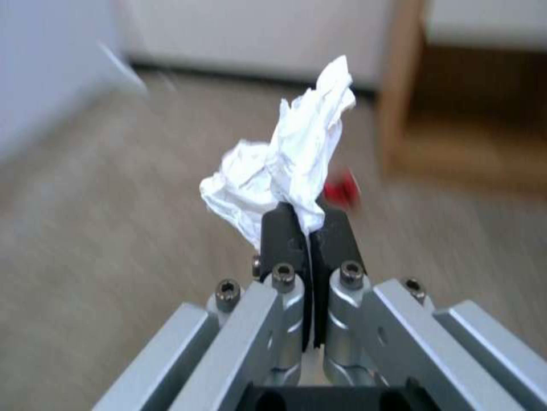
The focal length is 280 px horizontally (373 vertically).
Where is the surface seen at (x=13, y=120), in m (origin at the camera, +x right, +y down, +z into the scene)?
(-0.709, -0.170, 0.743)

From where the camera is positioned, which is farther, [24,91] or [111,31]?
[111,31]

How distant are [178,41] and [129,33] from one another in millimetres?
188

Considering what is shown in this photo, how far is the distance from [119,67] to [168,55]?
0.182 metres

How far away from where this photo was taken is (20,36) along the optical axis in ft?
2.408

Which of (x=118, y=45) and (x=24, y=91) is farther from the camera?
(x=118, y=45)

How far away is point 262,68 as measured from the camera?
1.010m

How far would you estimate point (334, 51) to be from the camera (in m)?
0.916

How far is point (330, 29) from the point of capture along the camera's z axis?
89.0cm

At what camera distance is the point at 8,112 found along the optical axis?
728 millimetres

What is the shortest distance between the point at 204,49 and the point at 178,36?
0.106 m

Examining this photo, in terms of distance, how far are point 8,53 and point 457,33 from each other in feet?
3.428

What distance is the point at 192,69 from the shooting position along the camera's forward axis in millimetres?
1089

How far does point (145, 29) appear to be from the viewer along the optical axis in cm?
106.9

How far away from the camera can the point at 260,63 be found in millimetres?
1006

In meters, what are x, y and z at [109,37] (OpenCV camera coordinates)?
(-0.591, -0.444, 0.974)

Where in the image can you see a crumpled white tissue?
[285, 165]
